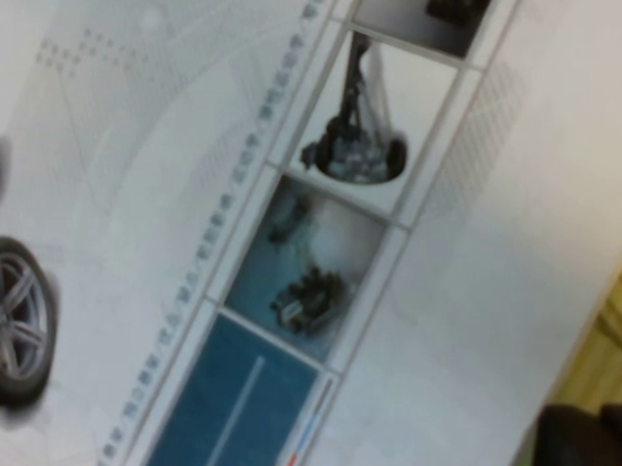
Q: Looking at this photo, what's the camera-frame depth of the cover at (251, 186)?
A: 14.9 cm
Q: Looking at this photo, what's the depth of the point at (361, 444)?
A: 13.6 cm
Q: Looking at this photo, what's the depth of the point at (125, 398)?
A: 15.2 cm
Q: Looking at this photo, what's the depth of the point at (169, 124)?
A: 15.7 cm
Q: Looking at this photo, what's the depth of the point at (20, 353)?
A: 16.0 cm
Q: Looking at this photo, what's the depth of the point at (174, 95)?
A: 15.8 cm
